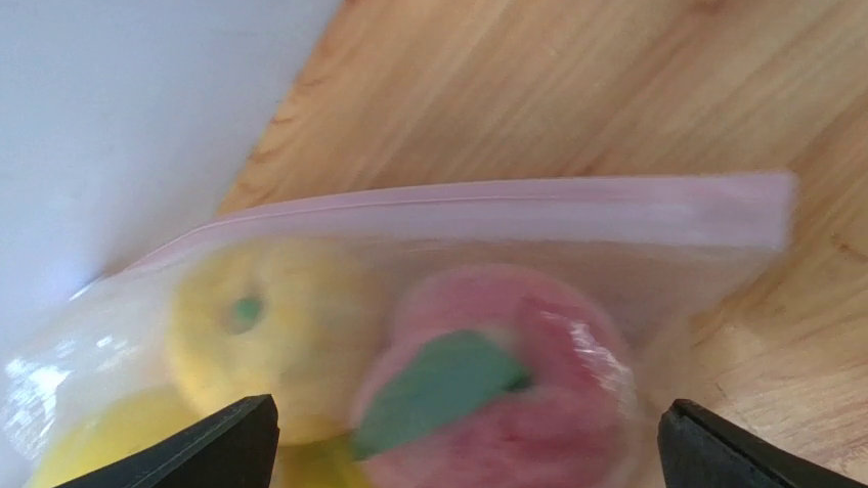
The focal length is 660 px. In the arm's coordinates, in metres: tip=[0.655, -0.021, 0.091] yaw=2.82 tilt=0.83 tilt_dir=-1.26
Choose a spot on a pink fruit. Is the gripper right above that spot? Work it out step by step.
Pink fruit: pixel (496, 411)
Where the gripper would land: (478, 406)
Gap right in the picture: about 0.004 m
Gap up in the picture: about -0.002 m
Picture right, in the arm's axes = (cos(yaw), sin(yaw)) = (cos(2.82), sin(2.82)) = (-0.949, 0.316)
Picture up, in the arm's axes = (-sin(yaw), cos(yaw)) = (-0.316, -0.949)
Move = gap right * picture right + gap up * picture up = 0.004 * (-0.949, 0.316) + (-0.002) * (-0.316, -0.949) = (-0.003, 0.003) m
New position = tip + move = (0.655, -0.021) + (-0.003, 0.003) = (0.652, -0.018) m
Length of the move = sqrt((-0.003)^2 + 0.003^2) = 0.004 m
Lined up (within 0.02 m)? 0.004 < 0.02, so yes
